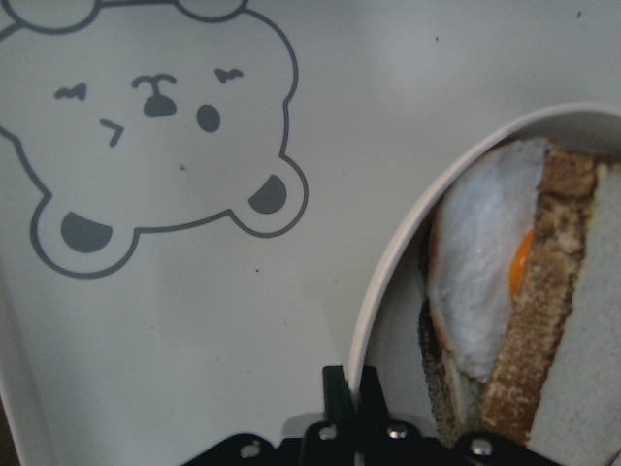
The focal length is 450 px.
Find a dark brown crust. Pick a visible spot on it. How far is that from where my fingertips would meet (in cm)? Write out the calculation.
Where the fingertips would meet: at (348, 396), depth: about 16.0 cm
Dark brown crust: at (541, 303), depth: about 15.7 cm
Ahead = object depth - fingertip depth = 15.7 - 16.0 = -0.3 cm
Right of the fingertips: about 6.8 cm
Down from the fingertips: about -3.3 cm
Distance = sqrt(ahead^2 + right^2 + down^2) = sqrt((-0.3)^2 + 6.8^2 + (-3.3)^2) = 7.6 cm
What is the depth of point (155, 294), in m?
0.18
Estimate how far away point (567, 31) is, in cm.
23.7
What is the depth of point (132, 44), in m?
0.17
